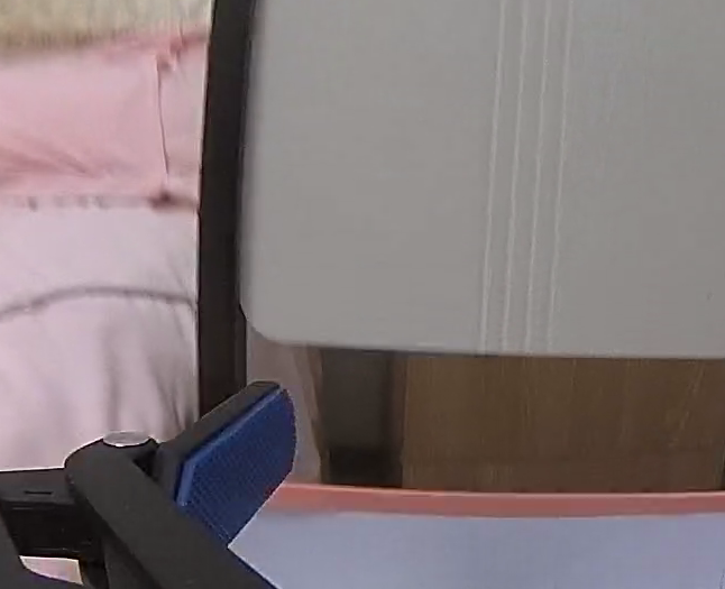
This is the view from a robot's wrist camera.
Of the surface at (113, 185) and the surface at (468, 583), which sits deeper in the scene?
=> The surface at (113, 185) is farther.
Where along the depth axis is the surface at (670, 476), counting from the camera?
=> 96.4 cm, roughly.
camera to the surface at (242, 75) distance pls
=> 42.4 cm from the camera.
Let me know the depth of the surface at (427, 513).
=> It's about 41.9 cm away.
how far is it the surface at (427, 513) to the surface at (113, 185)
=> Approximately 50.5 cm.
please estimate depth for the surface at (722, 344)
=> Maybe 43.4 cm.
